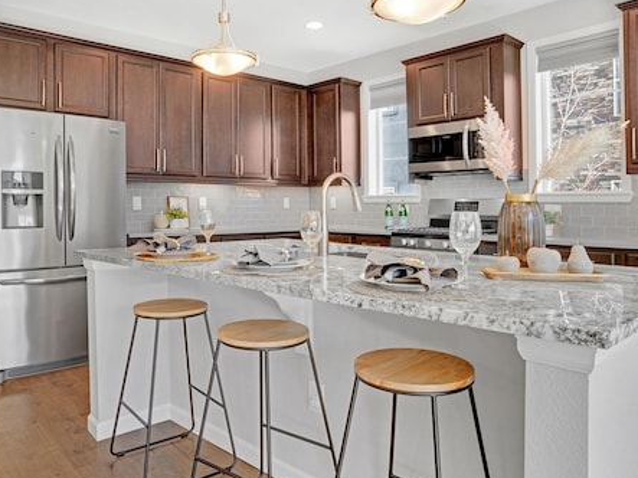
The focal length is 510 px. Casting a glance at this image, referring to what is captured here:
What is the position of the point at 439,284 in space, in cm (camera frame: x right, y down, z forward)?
(30, 11, 132)

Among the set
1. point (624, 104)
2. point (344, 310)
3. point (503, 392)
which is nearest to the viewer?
point (503, 392)

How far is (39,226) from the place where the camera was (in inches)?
134

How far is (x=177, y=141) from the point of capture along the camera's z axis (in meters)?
4.49

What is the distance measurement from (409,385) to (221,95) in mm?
4137

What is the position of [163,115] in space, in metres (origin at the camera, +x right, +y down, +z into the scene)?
(-1.36, -1.08, 4.37)

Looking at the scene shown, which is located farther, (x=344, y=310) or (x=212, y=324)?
(x=212, y=324)

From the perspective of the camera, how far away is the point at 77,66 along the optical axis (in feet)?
12.5

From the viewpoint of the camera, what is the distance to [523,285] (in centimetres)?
140

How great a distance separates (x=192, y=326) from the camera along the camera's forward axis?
2.55 metres

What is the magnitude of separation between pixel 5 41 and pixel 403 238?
11.0 feet

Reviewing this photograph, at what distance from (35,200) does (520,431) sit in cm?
326

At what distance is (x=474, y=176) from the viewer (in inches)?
180

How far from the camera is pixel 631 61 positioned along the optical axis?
3384mm

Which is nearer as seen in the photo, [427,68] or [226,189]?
[427,68]

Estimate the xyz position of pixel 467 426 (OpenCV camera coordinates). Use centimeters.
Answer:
(43, 55, 158)

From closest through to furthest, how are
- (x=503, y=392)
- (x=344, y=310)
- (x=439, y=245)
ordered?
(x=503, y=392) < (x=344, y=310) < (x=439, y=245)

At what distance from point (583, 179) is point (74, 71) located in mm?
3954

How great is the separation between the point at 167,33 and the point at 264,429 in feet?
12.2

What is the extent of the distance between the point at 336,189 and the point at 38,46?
3216 millimetres

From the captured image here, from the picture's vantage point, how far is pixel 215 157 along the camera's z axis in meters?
4.80

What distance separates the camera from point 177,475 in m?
2.19

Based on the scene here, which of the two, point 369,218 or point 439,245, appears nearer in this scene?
point 439,245
